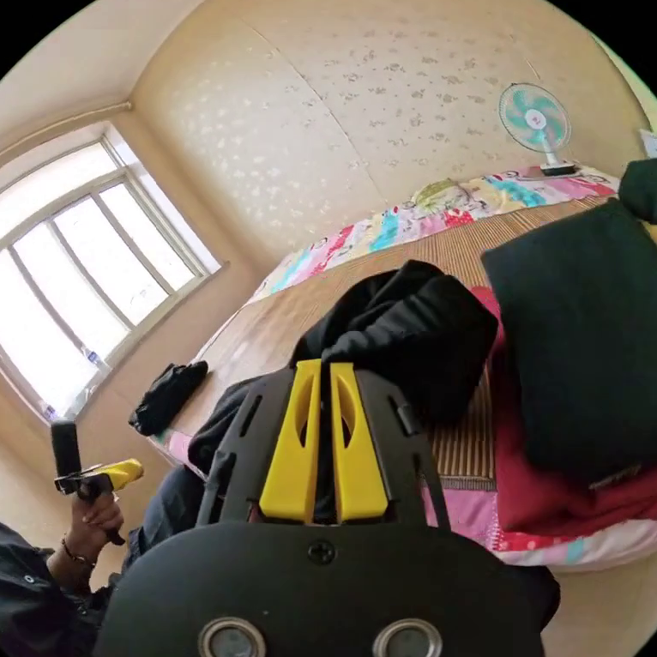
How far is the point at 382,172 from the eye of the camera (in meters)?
1.317

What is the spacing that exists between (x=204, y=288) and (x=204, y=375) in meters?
1.140

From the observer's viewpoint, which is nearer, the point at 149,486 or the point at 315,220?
the point at 149,486

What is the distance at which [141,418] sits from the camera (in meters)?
0.610

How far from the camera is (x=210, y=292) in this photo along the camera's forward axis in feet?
5.741

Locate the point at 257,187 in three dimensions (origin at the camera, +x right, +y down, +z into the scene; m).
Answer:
(-0.518, -1.083, 1.640)

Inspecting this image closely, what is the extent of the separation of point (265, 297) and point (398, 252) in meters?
0.752

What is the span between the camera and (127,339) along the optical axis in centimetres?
129.8

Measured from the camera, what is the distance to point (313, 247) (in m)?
1.666

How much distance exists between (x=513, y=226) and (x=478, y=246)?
151 millimetres

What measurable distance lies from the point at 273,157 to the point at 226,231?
80.8cm

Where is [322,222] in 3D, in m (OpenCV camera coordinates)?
(-0.043, -0.765, 1.670)

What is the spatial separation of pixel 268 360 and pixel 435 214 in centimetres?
92.1

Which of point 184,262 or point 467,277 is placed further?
point 184,262

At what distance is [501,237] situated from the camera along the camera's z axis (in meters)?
0.519

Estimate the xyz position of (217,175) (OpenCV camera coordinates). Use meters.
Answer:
(-0.874, -1.277, 1.653)

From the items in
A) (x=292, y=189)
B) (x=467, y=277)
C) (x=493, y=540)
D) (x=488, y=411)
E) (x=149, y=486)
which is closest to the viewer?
(x=493, y=540)

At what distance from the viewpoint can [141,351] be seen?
1268 millimetres

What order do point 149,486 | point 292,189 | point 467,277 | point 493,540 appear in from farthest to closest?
point 292,189 → point 149,486 → point 467,277 → point 493,540

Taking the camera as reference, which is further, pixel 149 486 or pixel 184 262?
pixel 184 262

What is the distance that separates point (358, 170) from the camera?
1358 millimetres

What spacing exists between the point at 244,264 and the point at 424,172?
1.584 m

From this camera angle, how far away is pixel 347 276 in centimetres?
84.1
